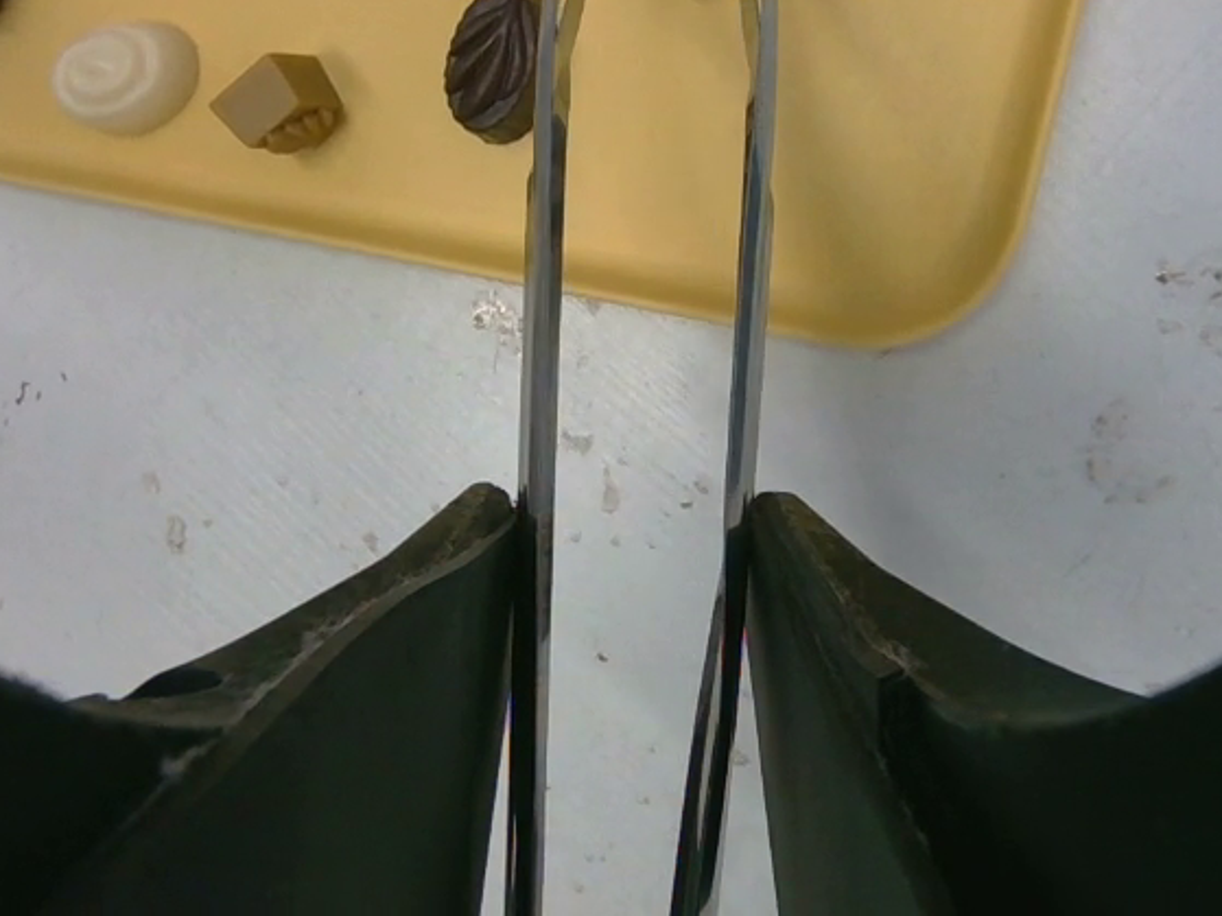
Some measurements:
(1) Is the white swirl more than 1.6 cm wide, edge to edge? Write 1 for yes and 0 for no.
Solution: 1
(2) what depth is the white swirl at
Report lengths in centimetres. Answer in a sentence.
Solution: The distance from the camera to the white swirl is 23.4 cm.
